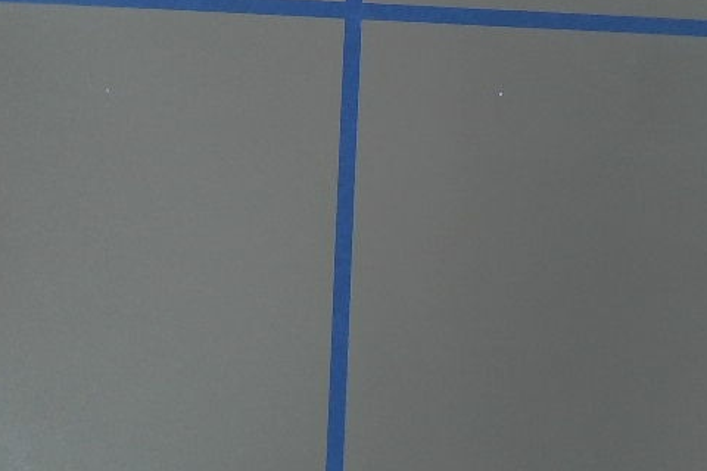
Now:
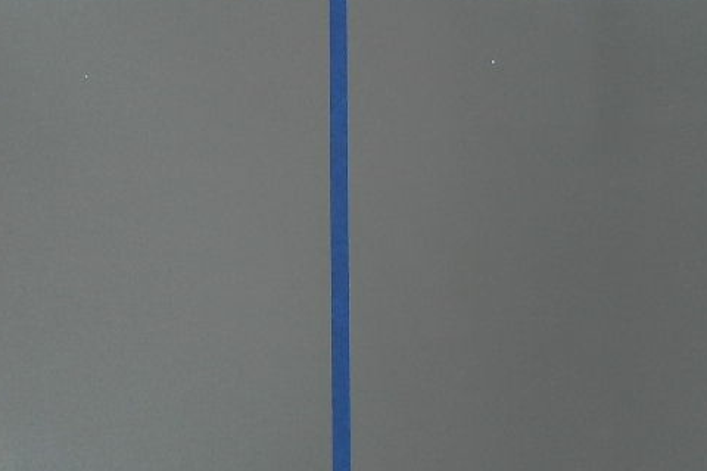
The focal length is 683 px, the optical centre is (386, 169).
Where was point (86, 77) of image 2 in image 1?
[107, 91]
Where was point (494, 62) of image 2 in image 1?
[501, 95]
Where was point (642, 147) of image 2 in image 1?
[642, 185]
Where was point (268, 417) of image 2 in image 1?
[267, 424]
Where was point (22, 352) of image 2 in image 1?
[37, 350]
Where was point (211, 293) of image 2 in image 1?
[218, 304]
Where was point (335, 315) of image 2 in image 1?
[334, 331]
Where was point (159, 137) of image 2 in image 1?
[175, 152]
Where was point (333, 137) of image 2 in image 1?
[341, 160]
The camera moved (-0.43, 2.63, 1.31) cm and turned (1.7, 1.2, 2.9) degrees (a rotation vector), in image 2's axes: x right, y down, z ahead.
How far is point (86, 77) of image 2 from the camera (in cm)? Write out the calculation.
In image 1: (107, 91)
Lens distortion: small
With the camera's turn undone = (107, 91) rotated by (-1.7, -1.2, -2.9) degrees = (88, 126)
Parallax in y = 126 - 77 = 49 px
Pixels from centre = 126 - 169 = -43 px
Depth = (focal length * move down - pixels from centre * move ahead) / parallax = (683 * 2.63 - (-43) * 1.31) / 49 = (1796.29 - (-56.33)) / 49 = 1852.62 / 49 = 37.8 cm
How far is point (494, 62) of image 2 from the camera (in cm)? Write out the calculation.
In image 1: (501, 95)
Lens distortion: small
With the camera's turn undone = (501, 95) rotated by (-1.7, -1.2, -2.9) degrees = (483, 110)
Parallax in y = 110 - 62 = 48 px
Pixels from centre = 110 - 169 = -59 px
Depth = (focal length * move down - pixels from centre * move ahead) / parallax = (683 * 2.63 - (-59) * 1.31) / 48 = (1796.29 - (-77.29)) / 48 = 1873.58 / 48 = 39.0 cm
